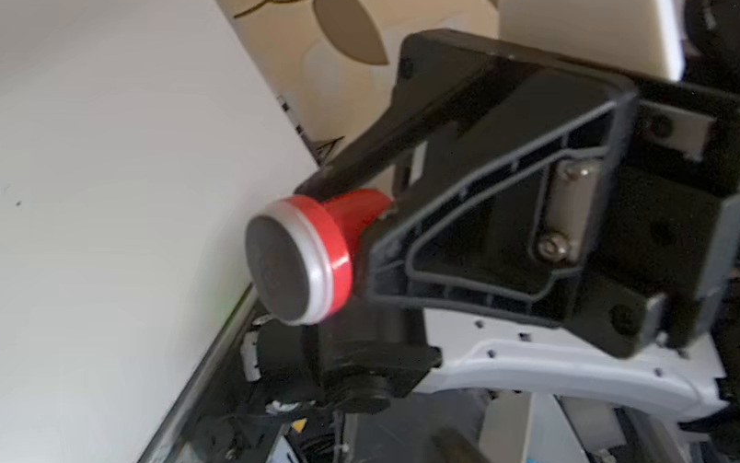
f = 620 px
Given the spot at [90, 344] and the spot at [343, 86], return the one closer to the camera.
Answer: spot at [90, 344]
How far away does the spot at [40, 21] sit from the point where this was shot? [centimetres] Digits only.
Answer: 41.4
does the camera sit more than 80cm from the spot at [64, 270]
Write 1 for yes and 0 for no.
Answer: 0
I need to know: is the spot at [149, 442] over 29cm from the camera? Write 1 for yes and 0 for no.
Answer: 1
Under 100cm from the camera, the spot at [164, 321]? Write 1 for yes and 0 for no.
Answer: 1
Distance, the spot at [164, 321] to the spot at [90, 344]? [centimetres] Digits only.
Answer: 6.8
